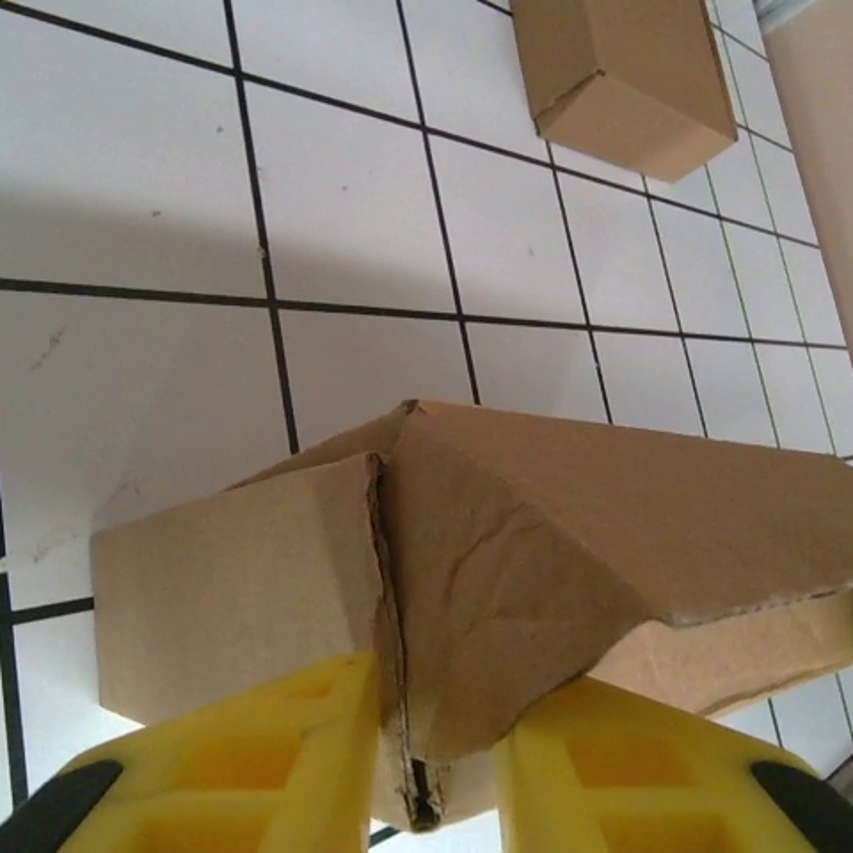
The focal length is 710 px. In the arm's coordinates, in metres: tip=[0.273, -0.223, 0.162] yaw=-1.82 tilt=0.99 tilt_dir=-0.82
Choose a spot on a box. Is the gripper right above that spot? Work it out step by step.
Box: pixel (566, 534)
Going straight down, the gripper lands at: (432, 686)
Error right in the image ≈ -0.002 m
Error up in the image ≈ 0.016 m
Image right, in the arm's axes = (cos(yaw), sin(yaw)) = (cos(-1.82), sin(-1.82)) = (-0.247, -0.969)
Image up, in the arm's axes = (-sin(yaw), cos(yaw)) = (0.969, -0.247)
Move = error right × image right + error up × image up = -0.002 × (-0.247, -0.969) + 0.016 × (0.969, -0.247) = (0.016, -0.002) m
Goal = tip + move = (0.273, -0.223) + (0.016, -0.002) = (0.289, -0.225) m
Distance to move = √(0.016² + (-0.002)²) = 0.016 m
Lined up (within 0.02 m)? 0.016 < 0.02, so yes
